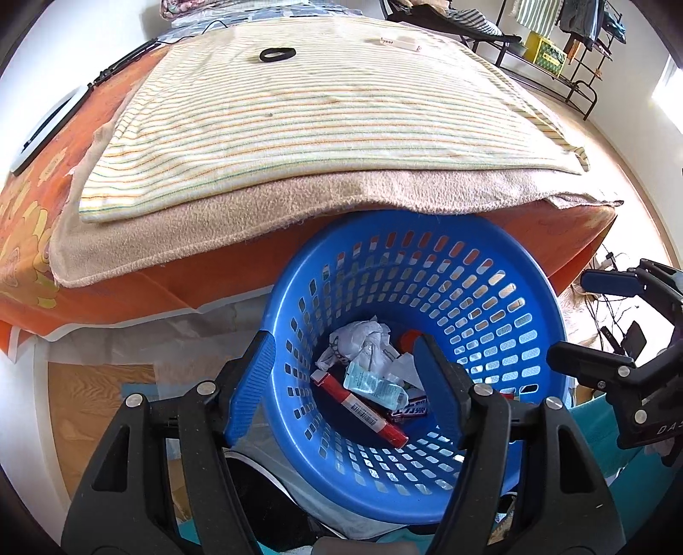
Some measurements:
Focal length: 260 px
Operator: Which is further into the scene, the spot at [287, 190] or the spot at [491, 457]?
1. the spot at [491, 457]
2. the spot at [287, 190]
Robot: 2.
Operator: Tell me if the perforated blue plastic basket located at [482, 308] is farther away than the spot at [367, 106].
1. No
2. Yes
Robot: 2.
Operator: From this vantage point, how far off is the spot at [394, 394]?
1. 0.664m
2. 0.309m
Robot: 2.
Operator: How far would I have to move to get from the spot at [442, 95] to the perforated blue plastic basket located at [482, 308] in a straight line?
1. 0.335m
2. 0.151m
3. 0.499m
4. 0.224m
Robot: 4.
